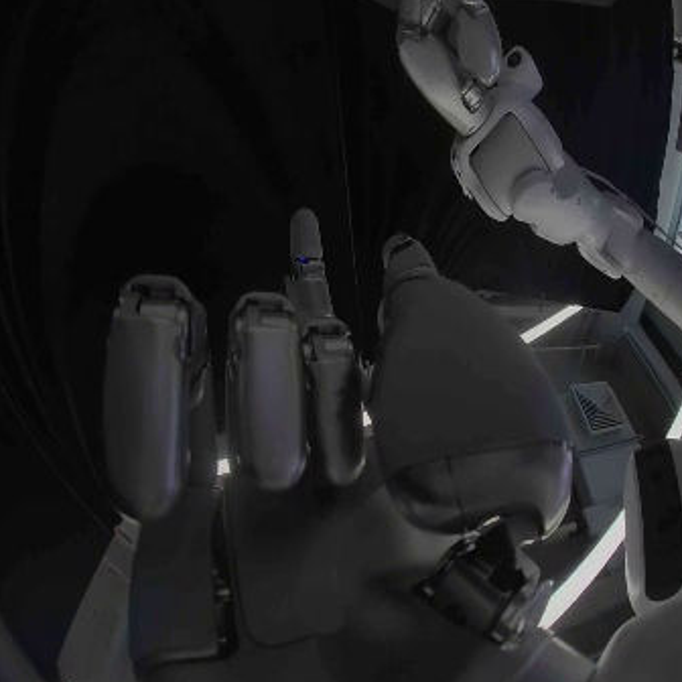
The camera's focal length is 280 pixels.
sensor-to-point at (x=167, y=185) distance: 61.7 cm
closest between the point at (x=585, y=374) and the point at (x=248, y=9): the point at (x=248, y=9)
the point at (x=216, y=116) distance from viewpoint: 58.0 cm
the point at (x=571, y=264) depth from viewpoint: 102.2 cm
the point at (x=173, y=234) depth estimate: 70.2 cm
